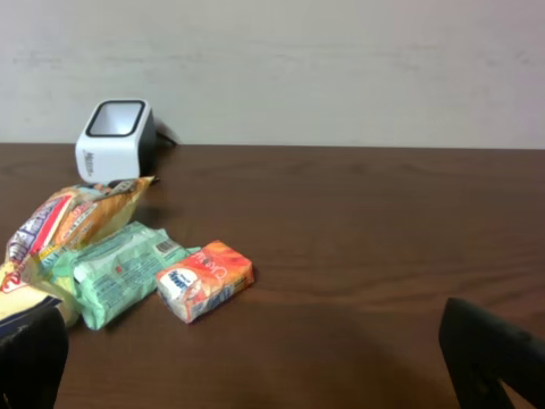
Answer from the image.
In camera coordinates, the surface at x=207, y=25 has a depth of 20.7 in.
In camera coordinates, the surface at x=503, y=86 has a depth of 22.1 in.
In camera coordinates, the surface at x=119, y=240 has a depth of 12.8 in.
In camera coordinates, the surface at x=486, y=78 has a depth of 21.9 in.
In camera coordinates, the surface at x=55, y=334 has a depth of 3.3 in.
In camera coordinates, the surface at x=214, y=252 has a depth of 12.9 in.
